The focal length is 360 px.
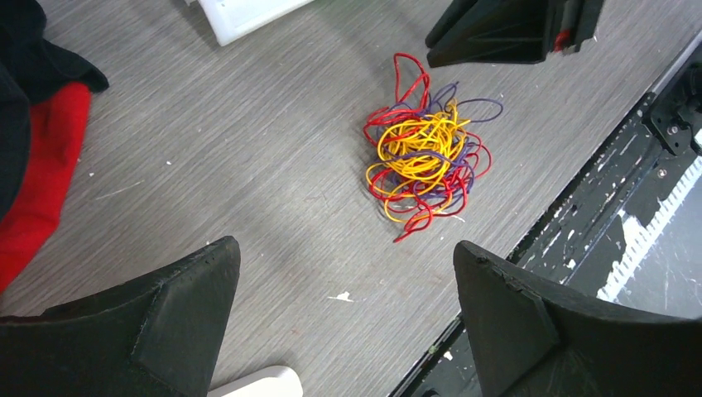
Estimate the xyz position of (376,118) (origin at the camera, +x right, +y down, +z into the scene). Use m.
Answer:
(0.024, -0.077, 0.335)

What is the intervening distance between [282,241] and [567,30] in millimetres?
259

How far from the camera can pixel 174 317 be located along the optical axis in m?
0.094

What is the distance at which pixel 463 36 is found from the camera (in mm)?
243

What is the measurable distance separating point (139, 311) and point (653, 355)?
0.311 ft

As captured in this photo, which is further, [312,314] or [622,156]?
[622,156]

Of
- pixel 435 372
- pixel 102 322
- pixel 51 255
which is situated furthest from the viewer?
pixel 435 372

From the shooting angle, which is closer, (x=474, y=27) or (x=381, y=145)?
(x=474, y=27)

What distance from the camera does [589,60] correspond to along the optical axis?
42.2cm

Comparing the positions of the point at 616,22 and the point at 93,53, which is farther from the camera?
the point at 616,22

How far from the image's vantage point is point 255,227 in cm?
30.9

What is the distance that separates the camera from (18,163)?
0.183m

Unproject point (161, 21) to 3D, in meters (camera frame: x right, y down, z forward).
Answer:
(-0.157, -0.150, 0.295)

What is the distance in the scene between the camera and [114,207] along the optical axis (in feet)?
0.919

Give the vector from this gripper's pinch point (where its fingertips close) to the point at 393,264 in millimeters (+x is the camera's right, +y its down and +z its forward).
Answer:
(43, 43, 193)

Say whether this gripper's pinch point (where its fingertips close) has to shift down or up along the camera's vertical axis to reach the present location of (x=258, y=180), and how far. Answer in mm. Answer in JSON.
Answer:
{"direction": "up", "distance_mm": 35}

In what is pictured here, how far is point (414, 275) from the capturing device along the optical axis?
1.142ft

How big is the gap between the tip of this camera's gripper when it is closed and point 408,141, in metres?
0.165

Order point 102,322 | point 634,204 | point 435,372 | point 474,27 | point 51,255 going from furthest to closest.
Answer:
point 634,204
point 435,372
point 51,255
point 474,27
point 102,322

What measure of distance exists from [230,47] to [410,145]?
17.7cm

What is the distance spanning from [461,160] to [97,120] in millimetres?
297

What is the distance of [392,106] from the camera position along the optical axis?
0.349 meters

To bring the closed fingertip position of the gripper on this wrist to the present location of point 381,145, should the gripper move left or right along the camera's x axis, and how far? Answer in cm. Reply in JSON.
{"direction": "right", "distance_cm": 2.9}

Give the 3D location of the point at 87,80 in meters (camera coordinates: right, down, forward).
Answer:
(-0.195, -0.089, 0.262)

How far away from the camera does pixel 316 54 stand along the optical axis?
331 mm

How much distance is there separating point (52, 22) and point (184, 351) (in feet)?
1.021

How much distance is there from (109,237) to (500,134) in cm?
37.9
